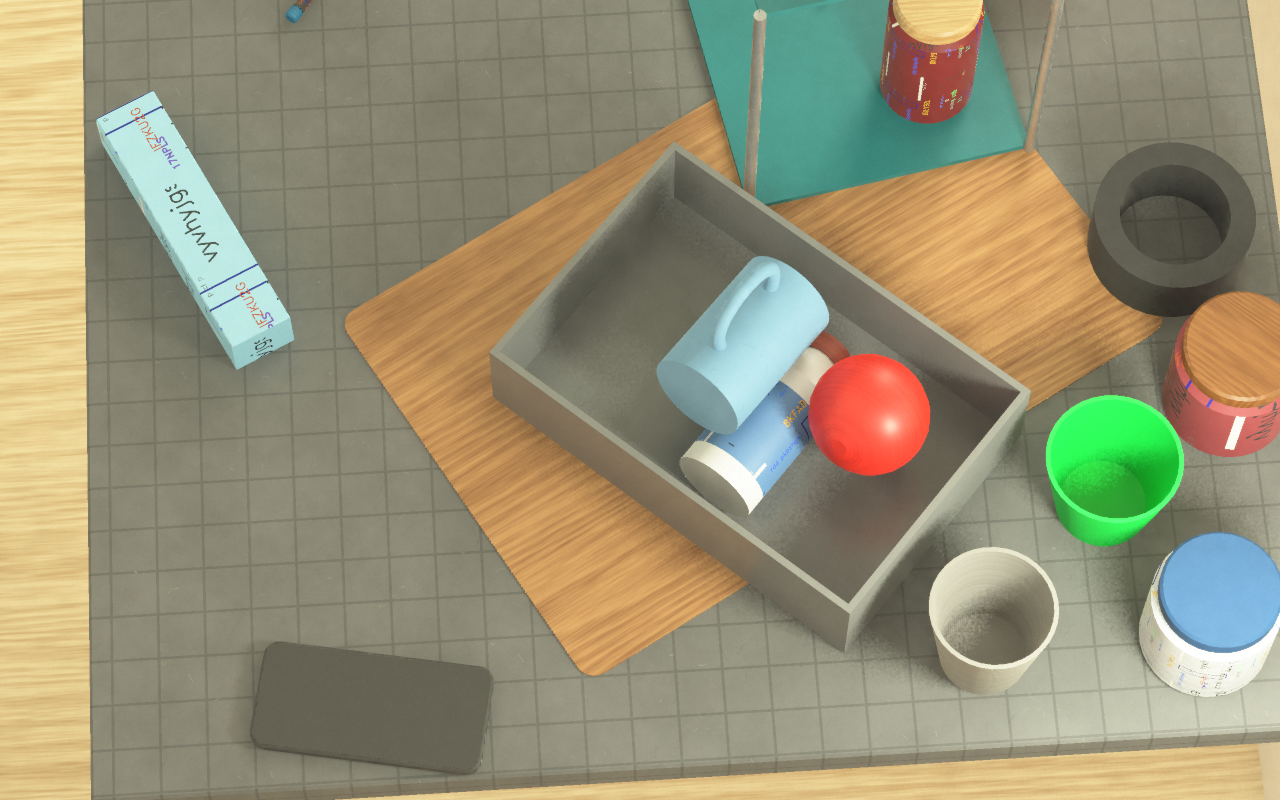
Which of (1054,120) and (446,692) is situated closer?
(446,692)

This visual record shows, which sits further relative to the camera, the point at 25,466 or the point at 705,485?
the point at 25,466

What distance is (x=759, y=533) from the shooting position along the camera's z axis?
8.851ft

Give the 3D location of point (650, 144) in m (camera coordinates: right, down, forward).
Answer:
(0.007, -0.179, 2.817)

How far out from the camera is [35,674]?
3.640m

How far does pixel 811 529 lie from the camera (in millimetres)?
2699

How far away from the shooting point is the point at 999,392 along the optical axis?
8.809 feet

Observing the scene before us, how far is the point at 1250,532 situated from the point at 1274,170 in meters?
0.739

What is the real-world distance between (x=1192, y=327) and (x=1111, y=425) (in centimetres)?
8.6

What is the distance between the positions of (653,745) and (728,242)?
36.8 cm

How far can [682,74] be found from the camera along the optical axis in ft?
9.318

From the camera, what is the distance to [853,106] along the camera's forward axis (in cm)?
282.3

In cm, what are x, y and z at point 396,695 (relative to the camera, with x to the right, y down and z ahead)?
(-16.1, 19.5, 264.8)

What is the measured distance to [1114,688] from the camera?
2.659m

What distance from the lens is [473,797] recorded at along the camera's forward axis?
11.794ft

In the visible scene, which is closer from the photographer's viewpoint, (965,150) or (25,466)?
(965,150)

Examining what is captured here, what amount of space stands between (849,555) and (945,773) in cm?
95.1
